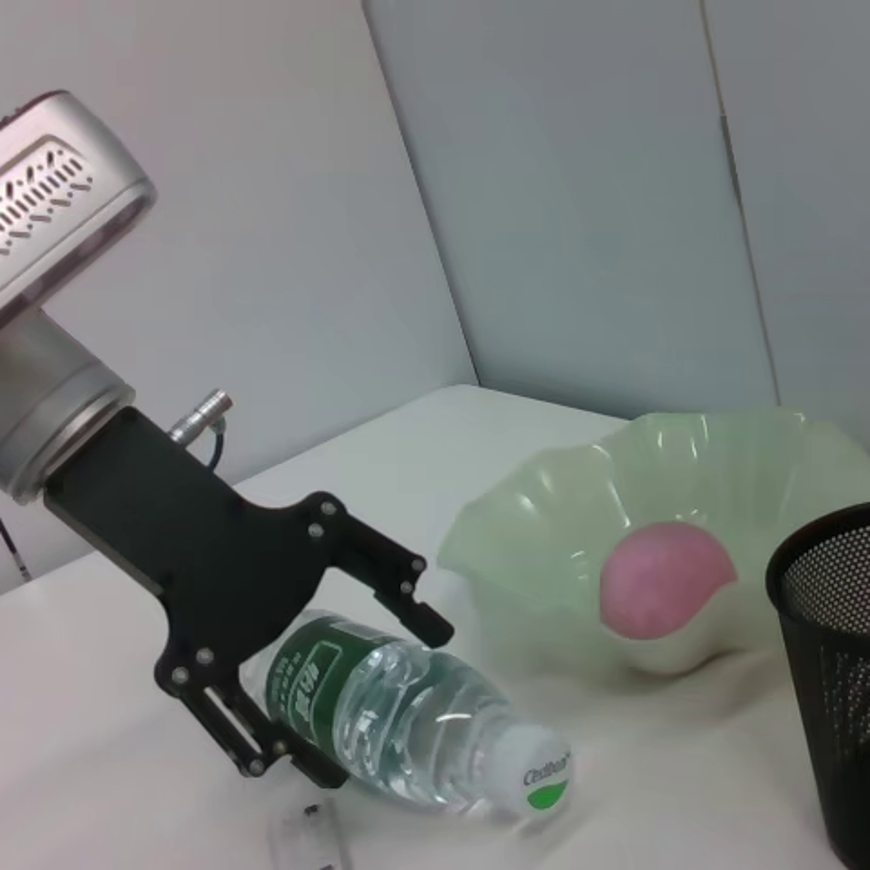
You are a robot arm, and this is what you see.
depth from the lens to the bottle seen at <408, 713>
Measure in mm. That's 443 mm.
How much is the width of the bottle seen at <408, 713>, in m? My estimate is 0.062 m.
